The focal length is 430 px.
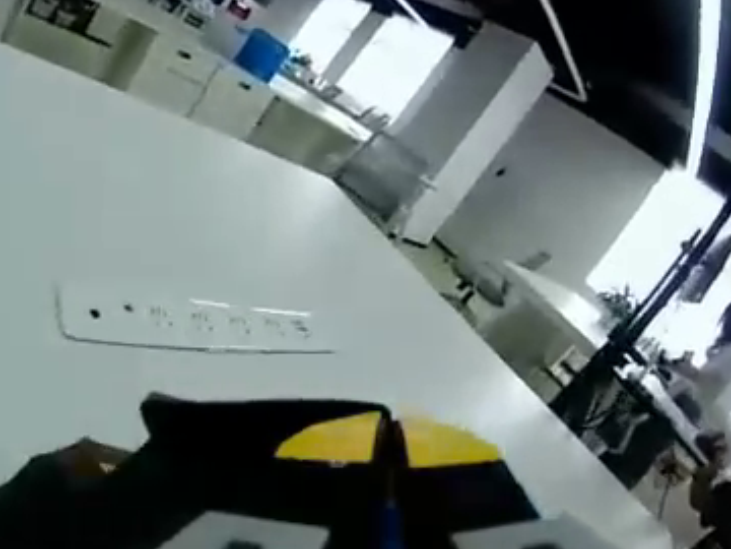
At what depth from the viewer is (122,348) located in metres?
0.279

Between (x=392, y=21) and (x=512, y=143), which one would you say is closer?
(x=512, y=143)

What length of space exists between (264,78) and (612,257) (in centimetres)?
409.6

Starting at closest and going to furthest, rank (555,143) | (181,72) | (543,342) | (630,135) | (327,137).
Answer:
(181,72) → (543,342) → (327,137) → (630,135) → (555,143)

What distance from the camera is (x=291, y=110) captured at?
284.3 cm

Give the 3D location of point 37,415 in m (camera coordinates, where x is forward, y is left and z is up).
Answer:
(0.187, 0.193, -0.088)

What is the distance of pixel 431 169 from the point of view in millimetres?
4400

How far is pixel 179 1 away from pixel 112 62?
160.57 inches

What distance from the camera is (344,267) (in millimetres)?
699

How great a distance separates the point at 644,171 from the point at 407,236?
2.992m

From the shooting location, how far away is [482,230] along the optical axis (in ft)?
17.213

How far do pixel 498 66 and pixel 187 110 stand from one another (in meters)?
3.441

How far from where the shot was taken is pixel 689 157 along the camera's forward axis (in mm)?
3311

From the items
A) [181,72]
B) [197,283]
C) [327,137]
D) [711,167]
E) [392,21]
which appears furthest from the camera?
[392,21]

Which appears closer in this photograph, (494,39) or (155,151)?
(155,151)

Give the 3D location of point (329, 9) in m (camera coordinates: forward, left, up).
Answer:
(6.069, 0.635, 4.333)

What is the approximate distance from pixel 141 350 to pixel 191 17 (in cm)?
668.5

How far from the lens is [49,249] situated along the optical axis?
29.1cm

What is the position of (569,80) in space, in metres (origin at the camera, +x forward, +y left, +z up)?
(4.404, -2.487, 2.332)

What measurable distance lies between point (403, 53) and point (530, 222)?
3260 millimetres

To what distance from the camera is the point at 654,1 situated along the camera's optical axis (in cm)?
213.6

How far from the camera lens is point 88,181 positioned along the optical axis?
1.316 feet
